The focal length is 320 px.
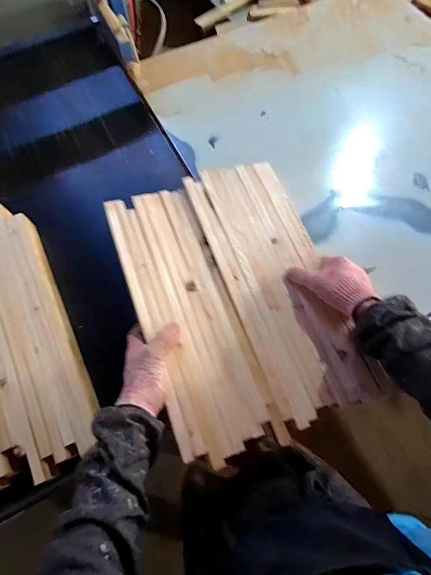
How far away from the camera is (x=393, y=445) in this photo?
1295 millimetres

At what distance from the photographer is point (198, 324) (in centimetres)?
55.5

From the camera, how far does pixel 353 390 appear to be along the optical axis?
51.5cm

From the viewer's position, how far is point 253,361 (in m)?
0.535

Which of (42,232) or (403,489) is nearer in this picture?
(42,232)

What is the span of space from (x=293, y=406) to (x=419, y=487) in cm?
110.3

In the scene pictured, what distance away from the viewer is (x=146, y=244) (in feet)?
2.009

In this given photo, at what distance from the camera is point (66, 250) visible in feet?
2.416

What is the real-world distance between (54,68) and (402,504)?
6.223 ft

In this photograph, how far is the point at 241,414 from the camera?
50.2 centimetres

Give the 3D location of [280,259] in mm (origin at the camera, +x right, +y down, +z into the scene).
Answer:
(121, -51, 598)

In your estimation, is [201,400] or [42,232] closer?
[201,400]

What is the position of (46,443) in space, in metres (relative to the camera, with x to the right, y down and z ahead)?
(-0.264, 0.242, 0.502)

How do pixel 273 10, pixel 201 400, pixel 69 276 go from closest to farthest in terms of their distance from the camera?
pixel 201 400 → pixel 69 276 → pixel 273 10

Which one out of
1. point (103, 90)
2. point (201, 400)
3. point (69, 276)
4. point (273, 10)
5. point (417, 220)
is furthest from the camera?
point (273, 10)

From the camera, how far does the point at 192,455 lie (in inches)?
18.39

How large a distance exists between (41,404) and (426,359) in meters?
0.575

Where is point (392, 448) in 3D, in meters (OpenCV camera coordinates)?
(0.708, 0.645, 1.289)

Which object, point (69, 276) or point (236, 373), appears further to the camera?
point (69, 276)

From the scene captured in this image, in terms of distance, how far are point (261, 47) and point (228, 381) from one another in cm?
87.7

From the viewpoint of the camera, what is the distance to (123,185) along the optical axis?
0.757 meters

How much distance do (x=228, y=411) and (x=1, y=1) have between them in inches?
60.48

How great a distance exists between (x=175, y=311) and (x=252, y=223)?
0.747ft
